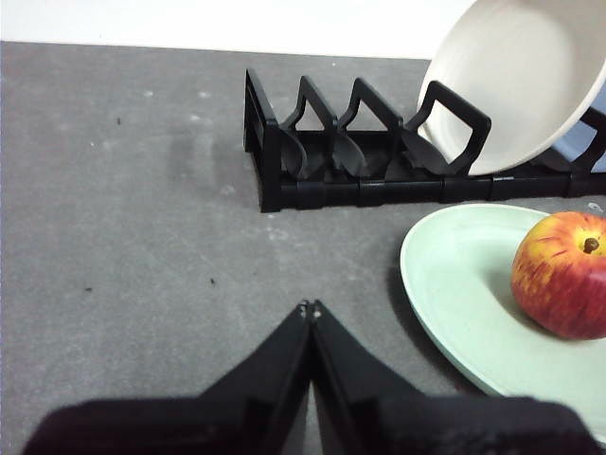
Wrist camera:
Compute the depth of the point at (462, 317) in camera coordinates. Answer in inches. Close to 11 in.
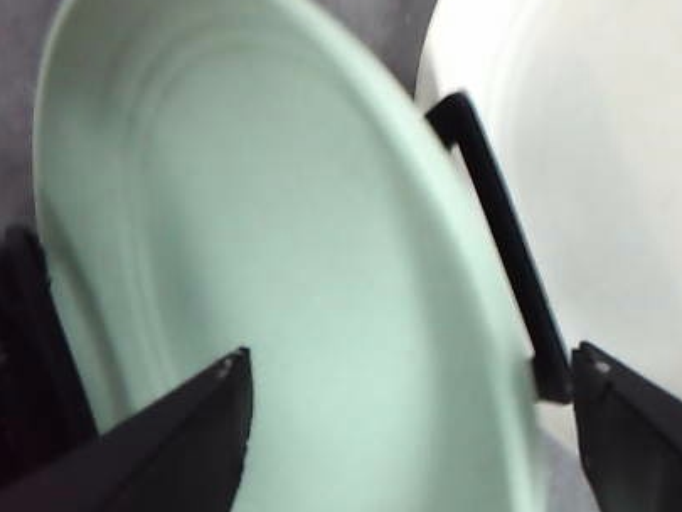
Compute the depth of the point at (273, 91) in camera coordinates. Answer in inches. Close to 7 in.
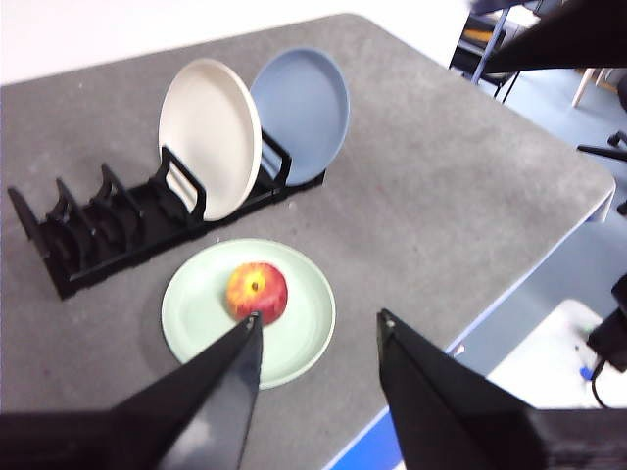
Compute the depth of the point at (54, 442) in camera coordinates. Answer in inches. Close to 2 in.
